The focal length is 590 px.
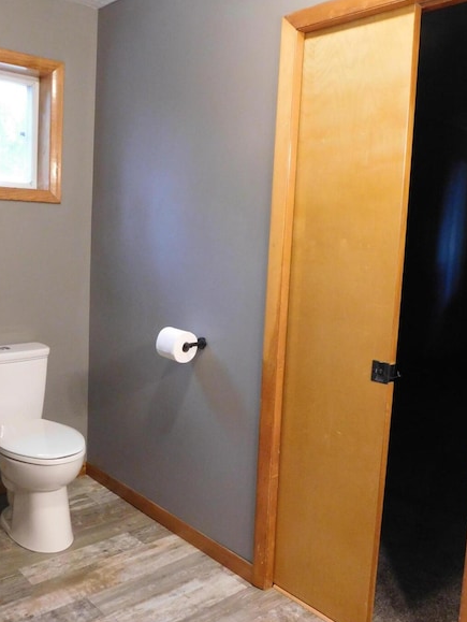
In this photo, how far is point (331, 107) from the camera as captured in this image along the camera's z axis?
202 cm

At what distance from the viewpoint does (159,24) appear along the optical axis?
265 centimetres

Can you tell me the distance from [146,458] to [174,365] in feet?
1.78

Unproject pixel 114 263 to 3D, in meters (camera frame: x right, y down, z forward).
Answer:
(-0.62, -0.25, 3.04)

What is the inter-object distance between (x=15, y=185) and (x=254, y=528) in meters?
2.06

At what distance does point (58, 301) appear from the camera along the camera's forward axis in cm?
314

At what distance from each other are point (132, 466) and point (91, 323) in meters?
0.81

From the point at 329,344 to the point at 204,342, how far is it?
0.64 metres

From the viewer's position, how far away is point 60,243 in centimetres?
311

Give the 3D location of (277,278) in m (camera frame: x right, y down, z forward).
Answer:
(0.16, -0.12, 2.17)

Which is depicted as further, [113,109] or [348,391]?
[113,109]

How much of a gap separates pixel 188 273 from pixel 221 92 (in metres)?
0.76

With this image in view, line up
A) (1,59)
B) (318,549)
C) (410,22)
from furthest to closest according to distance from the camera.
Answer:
1. (1,59)
2. (318,549)
3. (410,22)

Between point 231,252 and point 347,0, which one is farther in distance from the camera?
point 231,252

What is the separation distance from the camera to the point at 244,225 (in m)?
2.32

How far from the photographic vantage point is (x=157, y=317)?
2.78 meters

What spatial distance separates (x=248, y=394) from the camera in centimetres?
236

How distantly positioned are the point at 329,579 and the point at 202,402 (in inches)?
33.7

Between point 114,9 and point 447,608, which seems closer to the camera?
point 447,608

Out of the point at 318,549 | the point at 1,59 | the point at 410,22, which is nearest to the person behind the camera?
the point at 410,22

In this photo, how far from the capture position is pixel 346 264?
201cm

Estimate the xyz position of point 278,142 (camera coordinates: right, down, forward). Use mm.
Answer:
(163, -612, 2131)

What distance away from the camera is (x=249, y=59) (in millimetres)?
2248
